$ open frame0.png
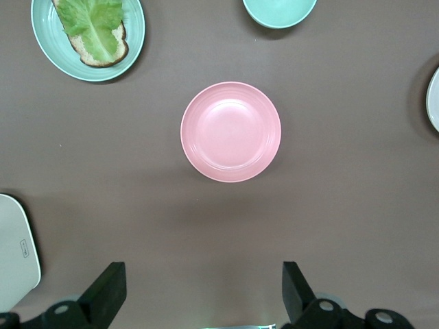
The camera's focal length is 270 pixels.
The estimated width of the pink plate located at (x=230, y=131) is 0.197 m.
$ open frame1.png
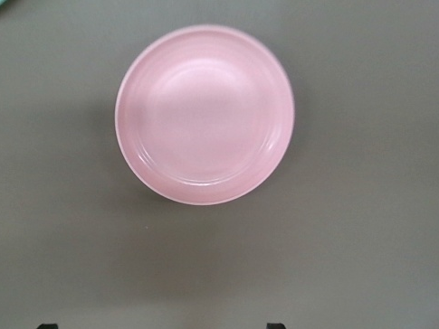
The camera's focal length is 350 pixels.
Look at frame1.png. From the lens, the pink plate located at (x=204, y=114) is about 0.404 m away.
